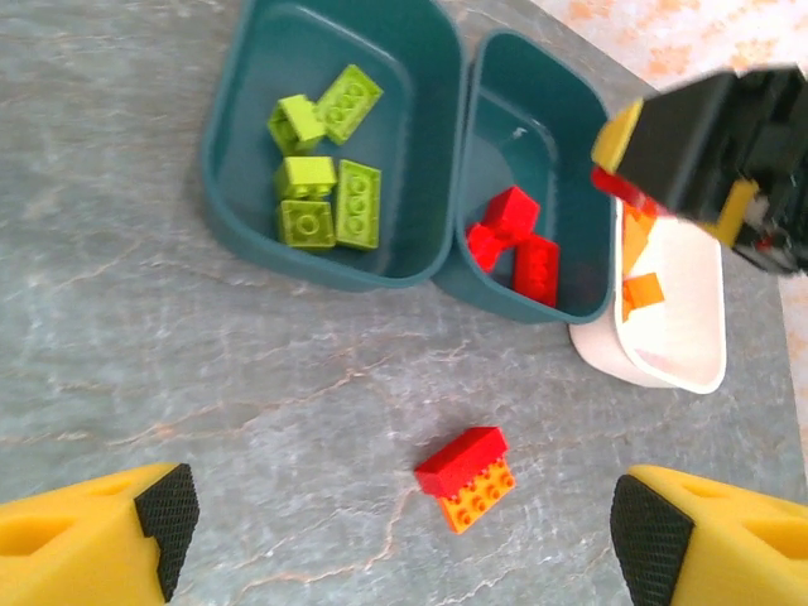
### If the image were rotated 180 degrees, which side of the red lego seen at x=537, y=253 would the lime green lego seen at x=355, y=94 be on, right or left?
right

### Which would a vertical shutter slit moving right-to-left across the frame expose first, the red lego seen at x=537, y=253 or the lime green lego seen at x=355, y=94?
the red lego

